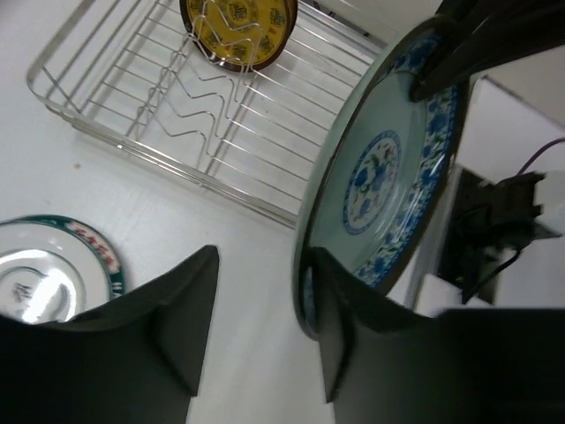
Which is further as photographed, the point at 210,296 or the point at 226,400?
the point at 226,400

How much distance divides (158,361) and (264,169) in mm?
428

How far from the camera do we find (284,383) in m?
0.434

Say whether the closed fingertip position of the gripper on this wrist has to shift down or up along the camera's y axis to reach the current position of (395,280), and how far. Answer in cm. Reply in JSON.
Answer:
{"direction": "down", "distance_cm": 2.4}

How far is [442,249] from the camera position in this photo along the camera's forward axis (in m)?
0.534

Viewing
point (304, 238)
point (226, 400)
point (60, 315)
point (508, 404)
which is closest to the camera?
point (508, 404)

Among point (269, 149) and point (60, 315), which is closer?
point (60, 315)

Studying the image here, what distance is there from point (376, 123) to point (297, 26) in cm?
48.8

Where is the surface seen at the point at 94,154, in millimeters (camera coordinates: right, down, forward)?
(-230, -78, 438)

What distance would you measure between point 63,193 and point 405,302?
0.481 meters

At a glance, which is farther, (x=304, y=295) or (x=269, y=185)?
(x=269, y=185)

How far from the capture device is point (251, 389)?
0.422m

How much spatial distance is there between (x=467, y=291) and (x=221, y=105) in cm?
46.4

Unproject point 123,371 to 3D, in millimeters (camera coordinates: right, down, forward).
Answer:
(-27, 28, 61)

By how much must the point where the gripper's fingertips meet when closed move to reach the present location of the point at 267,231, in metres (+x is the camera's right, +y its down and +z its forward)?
(-0.006, 0.006, 0.325)

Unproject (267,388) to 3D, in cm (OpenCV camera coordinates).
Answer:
(-1.1, 21.4, 42.7)

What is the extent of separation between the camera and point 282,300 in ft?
1.502

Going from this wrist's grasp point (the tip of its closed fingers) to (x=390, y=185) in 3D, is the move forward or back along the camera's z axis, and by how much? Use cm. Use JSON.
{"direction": "forward", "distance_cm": 5.1}

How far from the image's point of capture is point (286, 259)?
1.549 feet

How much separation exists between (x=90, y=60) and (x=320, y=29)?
0.362 meters

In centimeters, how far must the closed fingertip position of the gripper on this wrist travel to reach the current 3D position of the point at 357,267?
7.3

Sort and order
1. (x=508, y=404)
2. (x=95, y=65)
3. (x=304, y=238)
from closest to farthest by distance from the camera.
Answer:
(x=508, y=404), (x=304, y=238), (x=95, y=65)

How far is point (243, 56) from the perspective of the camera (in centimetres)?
49.5

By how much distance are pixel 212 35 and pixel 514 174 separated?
0.564 meters

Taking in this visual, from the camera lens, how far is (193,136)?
478 mm

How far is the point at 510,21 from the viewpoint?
0.453 feet

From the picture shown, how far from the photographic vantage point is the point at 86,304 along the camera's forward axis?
38.1 cm
